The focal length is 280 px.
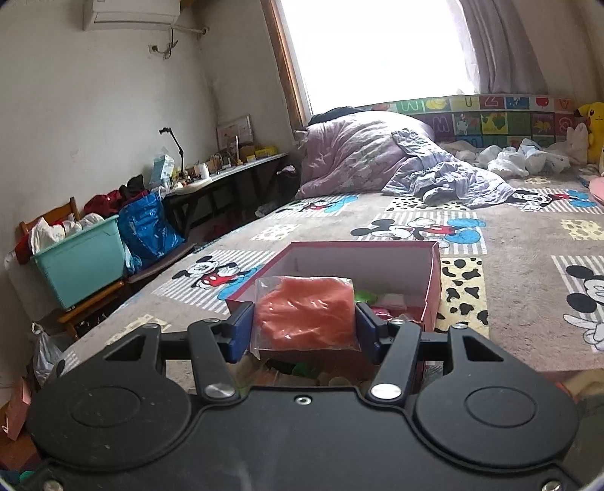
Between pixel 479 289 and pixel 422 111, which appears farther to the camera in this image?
pixel 422 111

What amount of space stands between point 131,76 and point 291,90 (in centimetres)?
118.0

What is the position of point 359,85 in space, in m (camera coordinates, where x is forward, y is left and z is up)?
(1.608, -0.364, 1.035)

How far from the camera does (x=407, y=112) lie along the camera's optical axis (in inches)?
57.36

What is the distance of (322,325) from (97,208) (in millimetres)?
1599

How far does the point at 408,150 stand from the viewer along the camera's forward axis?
1.152 meters

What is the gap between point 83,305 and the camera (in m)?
0.948

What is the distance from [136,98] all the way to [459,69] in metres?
2.096

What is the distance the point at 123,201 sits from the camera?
1279mm

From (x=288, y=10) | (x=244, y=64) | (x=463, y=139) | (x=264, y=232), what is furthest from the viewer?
(x=244, y=64)

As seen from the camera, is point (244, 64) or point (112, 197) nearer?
point (112, 197)

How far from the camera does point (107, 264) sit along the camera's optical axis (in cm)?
106.7

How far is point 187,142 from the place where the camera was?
1.938m

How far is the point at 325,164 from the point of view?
133.8cm

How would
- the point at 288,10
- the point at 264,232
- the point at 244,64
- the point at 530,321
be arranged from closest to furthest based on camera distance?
the point at 530,321 < the point at 264,232 < the point at 288,10 < the point at 244,64

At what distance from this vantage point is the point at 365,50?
1.478 m

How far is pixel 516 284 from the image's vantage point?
0.394m

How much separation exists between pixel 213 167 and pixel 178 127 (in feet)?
1.406

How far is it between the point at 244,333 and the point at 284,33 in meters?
2.181

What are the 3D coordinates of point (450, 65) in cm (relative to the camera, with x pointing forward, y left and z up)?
(123.9, -86.8, 105.4)

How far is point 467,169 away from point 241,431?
1168 millimetres

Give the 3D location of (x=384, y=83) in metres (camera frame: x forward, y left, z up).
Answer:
(1.523, -0.510, 1.016)

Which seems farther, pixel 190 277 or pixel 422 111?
pixel 422 111
